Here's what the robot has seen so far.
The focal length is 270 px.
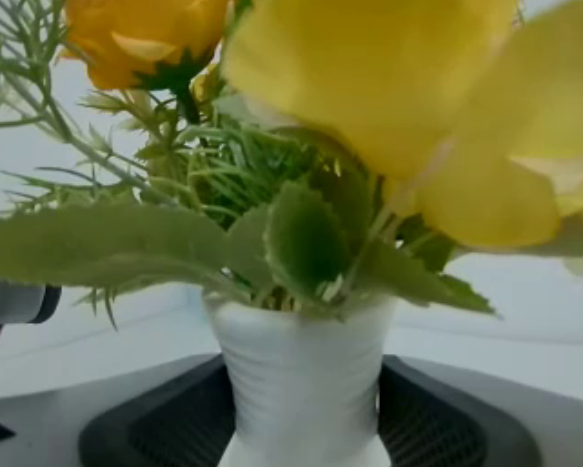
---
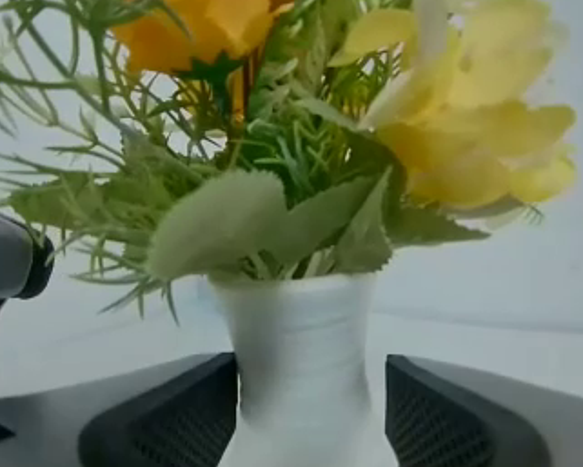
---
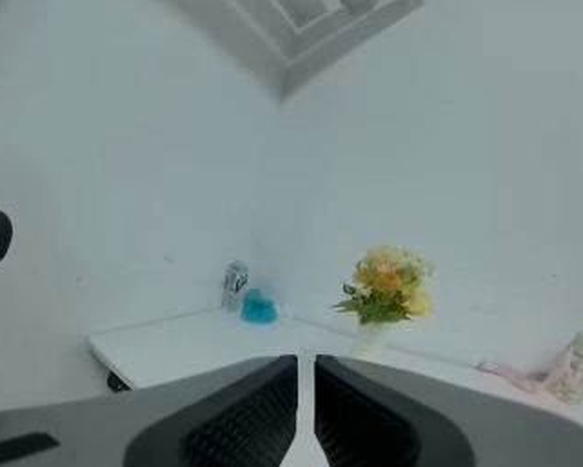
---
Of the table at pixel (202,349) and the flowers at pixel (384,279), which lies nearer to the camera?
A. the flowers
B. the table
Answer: A.
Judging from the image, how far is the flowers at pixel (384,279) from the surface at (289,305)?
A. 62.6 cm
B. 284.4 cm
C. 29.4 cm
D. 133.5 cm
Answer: A.
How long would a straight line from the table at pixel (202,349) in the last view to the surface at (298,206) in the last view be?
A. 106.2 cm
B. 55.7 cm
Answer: B.
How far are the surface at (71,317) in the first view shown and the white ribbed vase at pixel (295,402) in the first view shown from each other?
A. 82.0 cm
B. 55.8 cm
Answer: B.
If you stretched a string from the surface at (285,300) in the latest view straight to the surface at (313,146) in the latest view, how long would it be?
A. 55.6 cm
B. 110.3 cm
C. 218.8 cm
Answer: A.
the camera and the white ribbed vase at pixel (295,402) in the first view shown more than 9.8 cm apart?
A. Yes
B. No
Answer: B.
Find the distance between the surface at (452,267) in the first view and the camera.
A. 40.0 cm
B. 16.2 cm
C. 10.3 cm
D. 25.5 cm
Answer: A.
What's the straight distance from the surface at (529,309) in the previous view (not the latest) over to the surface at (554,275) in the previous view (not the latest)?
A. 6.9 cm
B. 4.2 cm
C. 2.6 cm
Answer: A.
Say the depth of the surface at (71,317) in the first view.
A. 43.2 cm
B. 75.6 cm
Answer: A.
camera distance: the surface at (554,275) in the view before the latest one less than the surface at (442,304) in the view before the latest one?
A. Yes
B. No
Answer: A.
